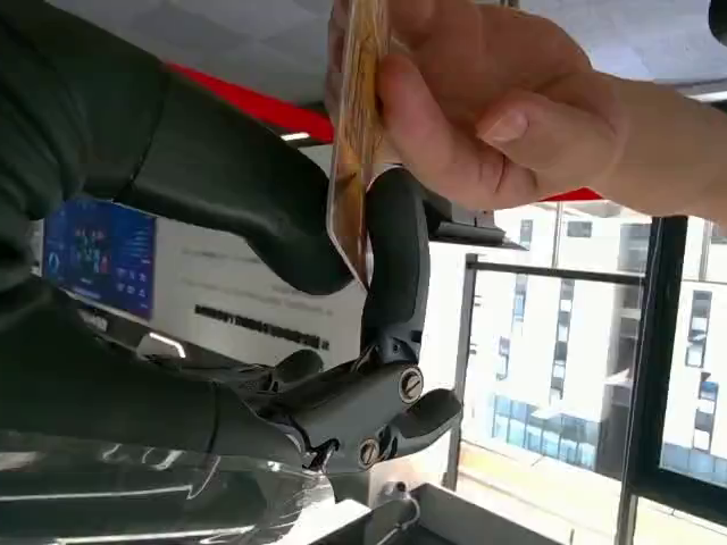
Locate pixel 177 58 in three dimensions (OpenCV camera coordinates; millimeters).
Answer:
(-1115, -1287, 2972)

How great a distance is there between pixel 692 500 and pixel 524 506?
1113 millimetres

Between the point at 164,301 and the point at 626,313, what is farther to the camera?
the point at 164,301

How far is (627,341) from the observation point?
3012 millimetres

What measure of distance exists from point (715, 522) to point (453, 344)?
5.821 ft

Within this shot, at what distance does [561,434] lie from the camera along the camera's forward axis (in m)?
3.265

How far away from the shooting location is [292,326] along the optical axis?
345.0cm

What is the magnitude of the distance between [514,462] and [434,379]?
0.863m

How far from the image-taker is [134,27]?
8.570 feet

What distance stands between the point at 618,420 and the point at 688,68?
2.075 metres

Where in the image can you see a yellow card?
(356,136)

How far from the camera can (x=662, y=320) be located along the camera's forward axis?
9.134ft

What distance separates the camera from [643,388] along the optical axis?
2817 mm

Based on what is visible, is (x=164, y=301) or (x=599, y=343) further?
(x=164, y=301)

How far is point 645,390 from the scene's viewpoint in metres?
2.820

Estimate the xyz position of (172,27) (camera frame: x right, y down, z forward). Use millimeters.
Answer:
(-993, -1271, 2566)

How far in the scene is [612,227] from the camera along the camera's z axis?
3.101 m

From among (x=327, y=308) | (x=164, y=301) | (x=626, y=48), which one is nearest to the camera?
(x=626, y=48)
